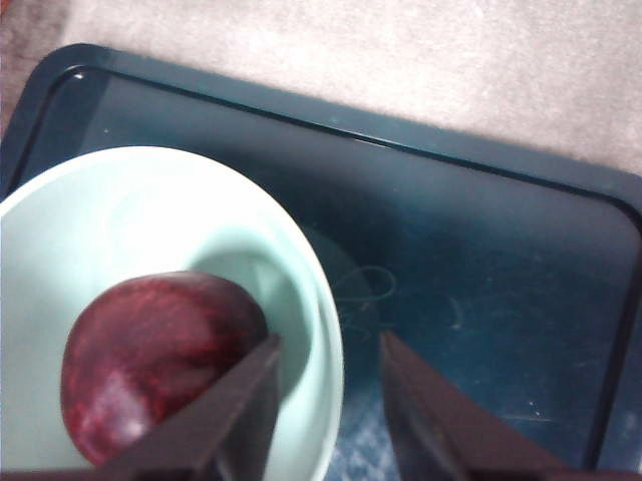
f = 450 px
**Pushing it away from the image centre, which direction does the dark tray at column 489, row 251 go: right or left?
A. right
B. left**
A. right

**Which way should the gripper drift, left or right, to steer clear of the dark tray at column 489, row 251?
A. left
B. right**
A. left

